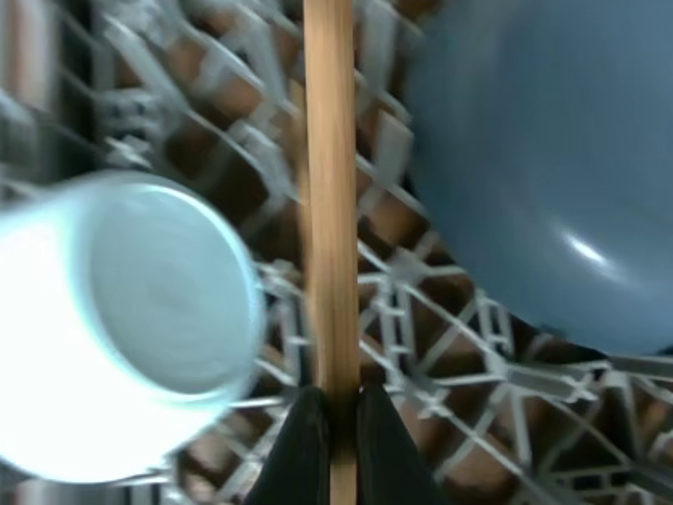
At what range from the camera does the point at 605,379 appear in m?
0.26

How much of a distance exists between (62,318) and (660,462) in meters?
0.27

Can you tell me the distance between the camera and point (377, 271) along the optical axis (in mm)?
275

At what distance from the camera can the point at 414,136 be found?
0.21 meters

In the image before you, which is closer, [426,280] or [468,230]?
[468,230]

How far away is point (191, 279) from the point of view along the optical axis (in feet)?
0.66

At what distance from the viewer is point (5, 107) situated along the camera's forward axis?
0.698 feet

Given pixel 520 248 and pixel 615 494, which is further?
pixel 615 494

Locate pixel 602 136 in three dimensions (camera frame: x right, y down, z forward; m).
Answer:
(0.097, -0.042, 0.188)

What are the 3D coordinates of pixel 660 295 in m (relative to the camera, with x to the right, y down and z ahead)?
(0.120, 0.016, 0.191)

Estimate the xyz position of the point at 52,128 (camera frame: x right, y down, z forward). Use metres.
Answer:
(-0.131, -0.057, 0.242)

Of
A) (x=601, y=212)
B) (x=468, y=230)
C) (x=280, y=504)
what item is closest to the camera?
(x=280, y=504)

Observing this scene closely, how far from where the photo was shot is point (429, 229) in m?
0.28

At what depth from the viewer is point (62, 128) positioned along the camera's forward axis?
251 millimetres

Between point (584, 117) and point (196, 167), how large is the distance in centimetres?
19.5

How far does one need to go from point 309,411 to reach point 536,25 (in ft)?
0.59

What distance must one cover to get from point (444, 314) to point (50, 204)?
0.18 metres

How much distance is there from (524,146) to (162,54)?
0.21 metres

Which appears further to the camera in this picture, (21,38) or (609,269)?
(21,38)

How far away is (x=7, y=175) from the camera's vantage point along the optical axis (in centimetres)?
20.9

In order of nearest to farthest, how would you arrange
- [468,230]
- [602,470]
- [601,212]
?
[601,212] → [468,230] → [602,470]

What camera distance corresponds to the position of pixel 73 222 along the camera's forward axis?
170 mm

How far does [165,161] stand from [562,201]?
0.670 feet
